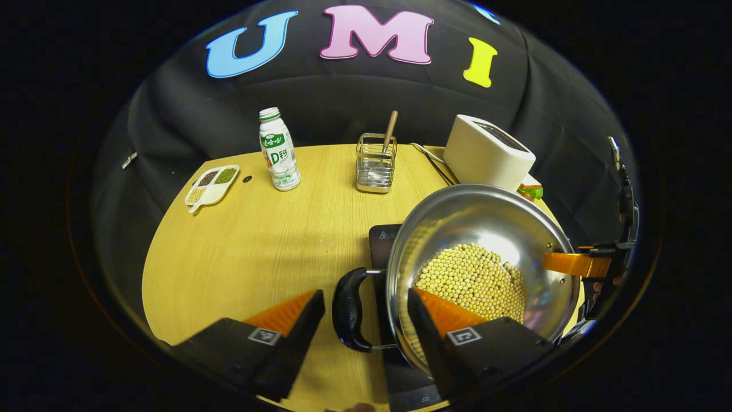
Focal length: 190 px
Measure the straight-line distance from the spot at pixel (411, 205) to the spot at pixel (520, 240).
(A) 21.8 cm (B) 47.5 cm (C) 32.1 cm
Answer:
(A) 21.8 cm
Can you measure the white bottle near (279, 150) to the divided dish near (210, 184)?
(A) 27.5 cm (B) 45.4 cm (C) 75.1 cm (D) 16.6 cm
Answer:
(A) 27.5 cm
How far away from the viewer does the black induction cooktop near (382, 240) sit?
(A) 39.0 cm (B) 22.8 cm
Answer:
(B) 22.8 cm
